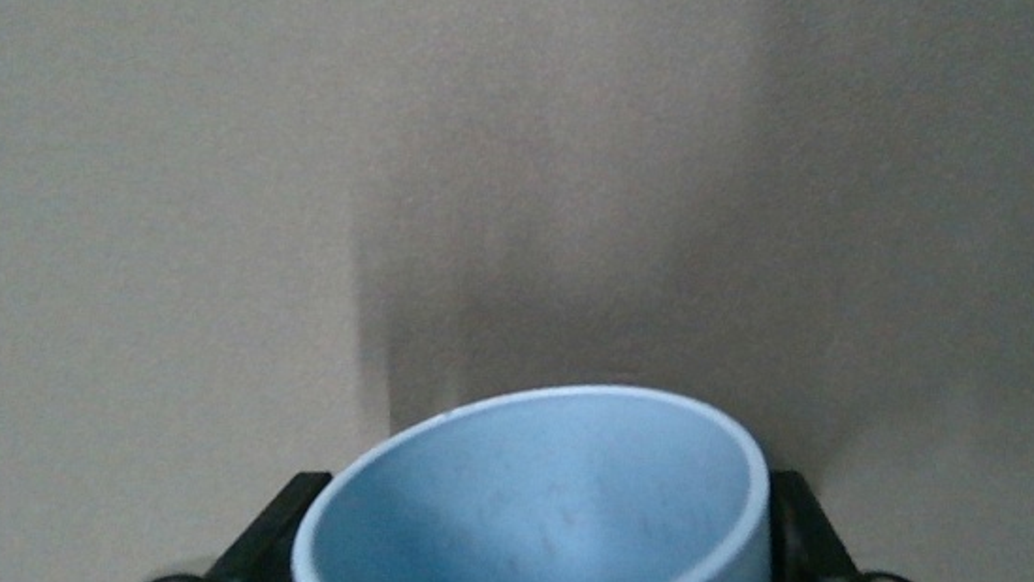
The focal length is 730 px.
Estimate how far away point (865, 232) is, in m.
0.149
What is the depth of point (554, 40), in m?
0.152
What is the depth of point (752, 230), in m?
0.152
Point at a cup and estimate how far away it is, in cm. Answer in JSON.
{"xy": [550, 537], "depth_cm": 15.2}
